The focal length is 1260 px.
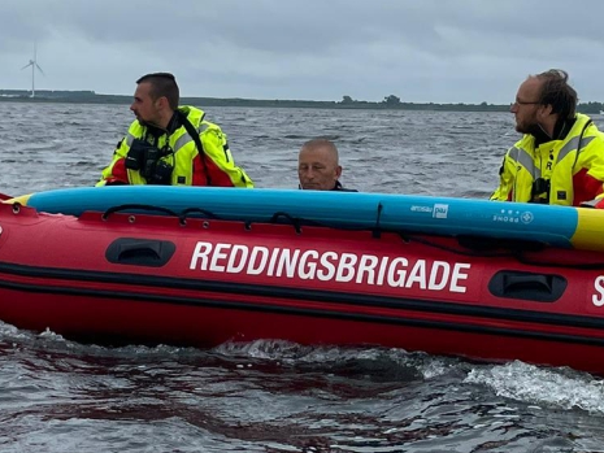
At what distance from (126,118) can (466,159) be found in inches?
1613

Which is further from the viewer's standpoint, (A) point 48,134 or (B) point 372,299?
(A) point 48,134

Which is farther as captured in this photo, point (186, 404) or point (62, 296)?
point (62, 296)

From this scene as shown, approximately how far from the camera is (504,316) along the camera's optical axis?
5.22 metres

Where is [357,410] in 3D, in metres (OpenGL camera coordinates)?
(0.21, -0.68, -4.71)

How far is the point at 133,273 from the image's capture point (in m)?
5.70

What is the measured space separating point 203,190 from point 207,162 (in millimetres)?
748

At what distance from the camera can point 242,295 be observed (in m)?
5.52

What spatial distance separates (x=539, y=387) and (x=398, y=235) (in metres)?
0.97

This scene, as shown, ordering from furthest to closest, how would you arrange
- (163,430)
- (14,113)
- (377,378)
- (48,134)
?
(14,113) → (48,134) → (377,378) → (163,430)

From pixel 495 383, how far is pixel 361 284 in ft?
2.42

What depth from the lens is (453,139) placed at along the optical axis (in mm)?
37645

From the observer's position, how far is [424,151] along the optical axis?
2718 cm

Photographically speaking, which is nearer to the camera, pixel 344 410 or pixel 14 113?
pixel 344 410

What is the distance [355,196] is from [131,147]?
5.15ft

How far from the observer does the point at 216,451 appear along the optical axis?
4114mm

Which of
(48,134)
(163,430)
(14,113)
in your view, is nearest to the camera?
(163,430)

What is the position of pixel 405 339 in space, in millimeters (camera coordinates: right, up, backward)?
(438, -475, -5370)

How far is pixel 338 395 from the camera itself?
4.95 meters

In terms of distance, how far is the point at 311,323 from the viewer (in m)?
5.46

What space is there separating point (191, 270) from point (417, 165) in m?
15.5

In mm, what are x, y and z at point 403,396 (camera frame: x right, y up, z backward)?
(390, -654, -4922)

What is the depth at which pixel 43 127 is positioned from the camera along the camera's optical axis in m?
38.9
